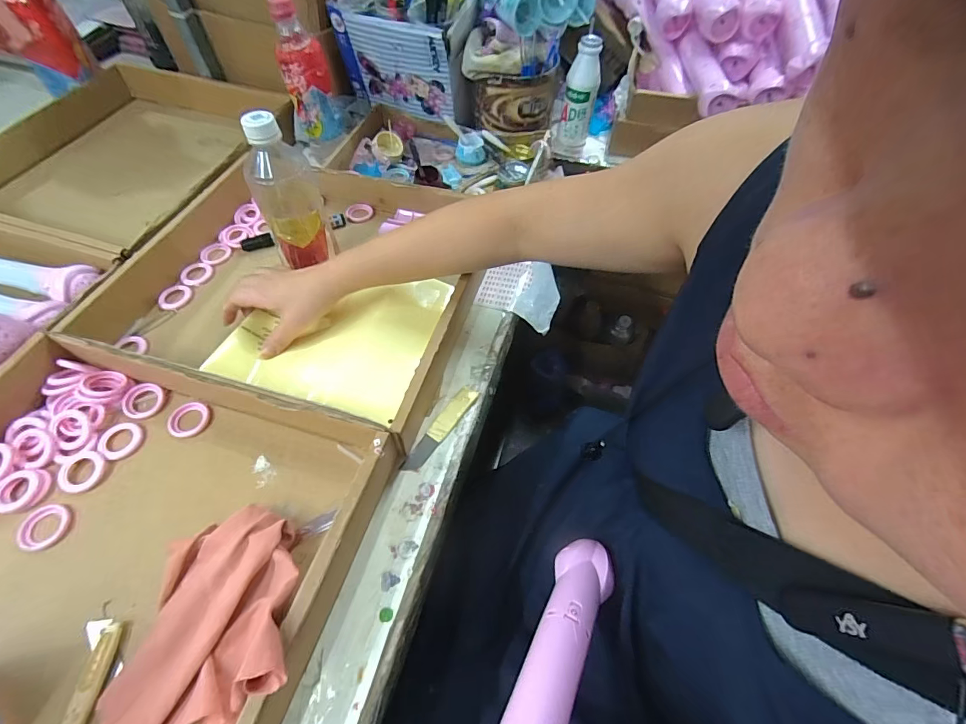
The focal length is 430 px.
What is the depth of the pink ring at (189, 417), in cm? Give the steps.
Endpoints: (167, 420), (211, 420)
Physical size ≈ 4.4 cm
Size in the image = 211 − 167 = 44 px
Distance = focal length × physical size ÷ size in the image = 430 × 4.4 ÷ 44 = 43.0 cm
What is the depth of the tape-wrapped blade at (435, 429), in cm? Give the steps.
Endpoints: (473, 388), (406, 470)
Physical size ≈ 10.7 cm
Size in the image = √((473 − 406)² + (470 − 388)²) = 106 px
Distance = focal length × physical size ÷ size in the image = 430 × 10.7 ÷ 106 = 43.4 cm
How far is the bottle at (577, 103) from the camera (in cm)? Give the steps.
Endpoints: (594, 33), (565, 156)
Physical size ≈ 19.5 cm
Size in the image = √((594 − 565)² + (156 − 33)²) = 126 px
Distance = focal length × physical size ÷ size in the image = 430 × 19.5 ÷ 126 = 66.5 cm
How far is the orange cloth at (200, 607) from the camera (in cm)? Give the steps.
Endpoints: (262, 507), (151, 723)
Physical size ≈ 17.2 cm
Size in the image = √((262 − 151)² + (723 − 507)²) = 243 px
Distance = focal length × physical size ÷ size in the image = 430 × 17.2 ÷ 243 = 30.4 cm
